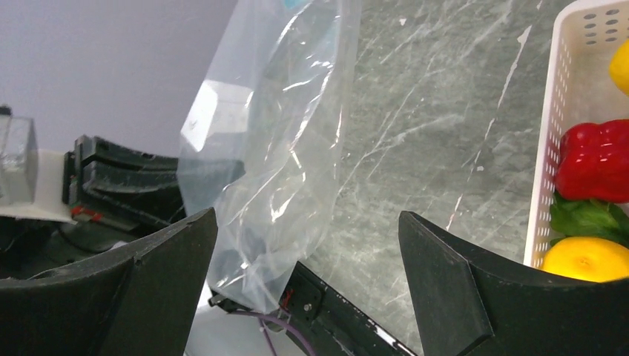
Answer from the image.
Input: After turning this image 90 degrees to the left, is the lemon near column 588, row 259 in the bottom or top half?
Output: Top.
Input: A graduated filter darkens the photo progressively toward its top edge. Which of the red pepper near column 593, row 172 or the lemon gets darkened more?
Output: The red pepper.
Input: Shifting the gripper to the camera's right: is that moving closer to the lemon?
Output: Yes.
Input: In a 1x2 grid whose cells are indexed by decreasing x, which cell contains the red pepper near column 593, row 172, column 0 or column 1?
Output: Column 0.
